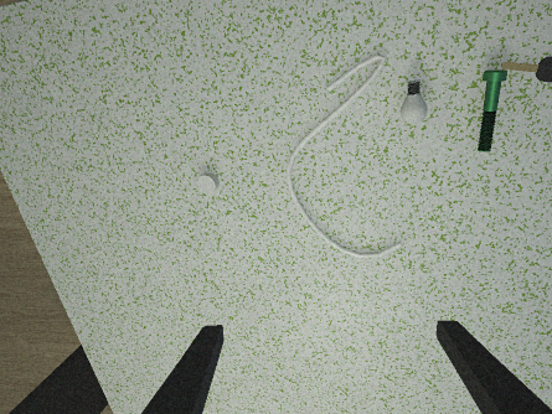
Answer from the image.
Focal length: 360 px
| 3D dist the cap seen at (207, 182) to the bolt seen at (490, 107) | 296 millimetres. |
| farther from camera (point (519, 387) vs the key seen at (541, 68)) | The key seen at (541, 68). |
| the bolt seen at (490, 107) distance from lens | 303 millimetres. |
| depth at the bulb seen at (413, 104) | 314 millimetres. |
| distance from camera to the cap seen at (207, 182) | 419 millimetres. |
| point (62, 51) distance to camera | 419 millimetres. |
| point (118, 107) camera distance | 427 millimetres. |
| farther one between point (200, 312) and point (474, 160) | Point (200, 312). |
